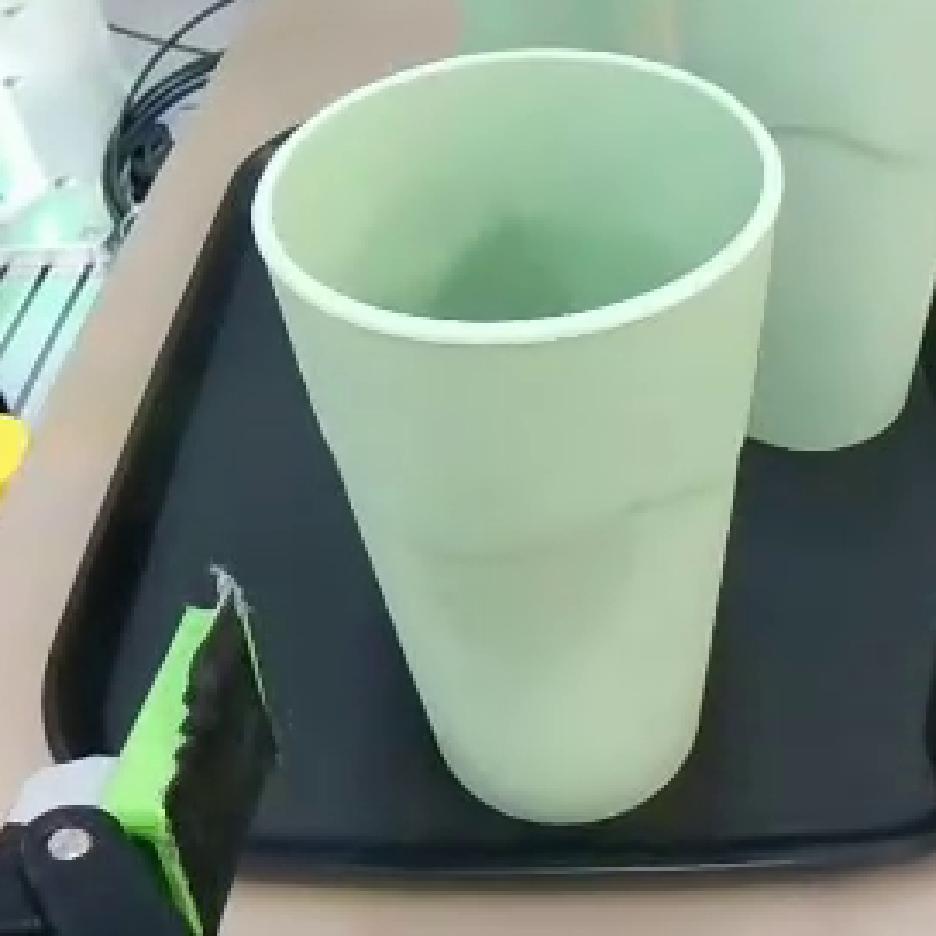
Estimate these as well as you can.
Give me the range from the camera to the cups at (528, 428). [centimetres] 18 cm
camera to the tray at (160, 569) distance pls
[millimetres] 337 mm
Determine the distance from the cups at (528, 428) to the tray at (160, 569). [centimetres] 20 cm
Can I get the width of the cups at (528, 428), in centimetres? 7 cm
